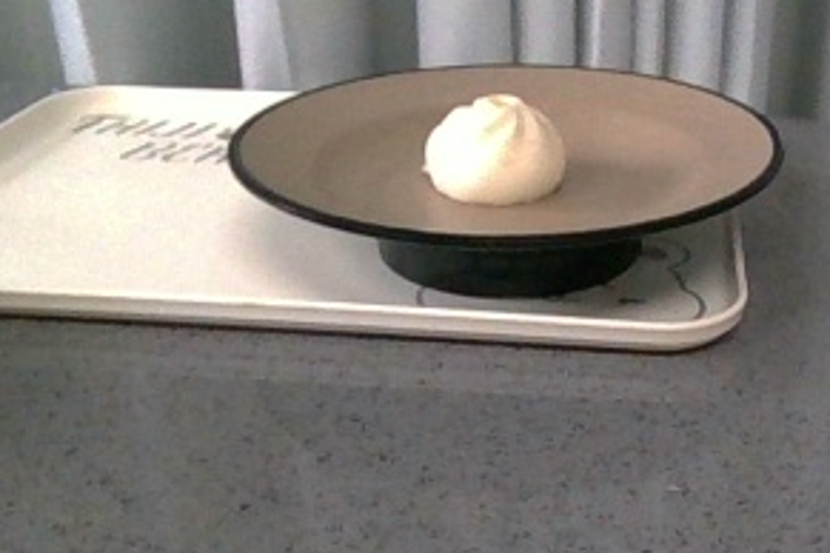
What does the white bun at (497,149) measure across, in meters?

0.057

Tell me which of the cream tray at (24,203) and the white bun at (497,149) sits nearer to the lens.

white bun

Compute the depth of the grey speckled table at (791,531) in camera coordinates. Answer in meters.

0.326

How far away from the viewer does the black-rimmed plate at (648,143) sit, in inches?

20.4

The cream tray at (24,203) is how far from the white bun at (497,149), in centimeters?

24.7

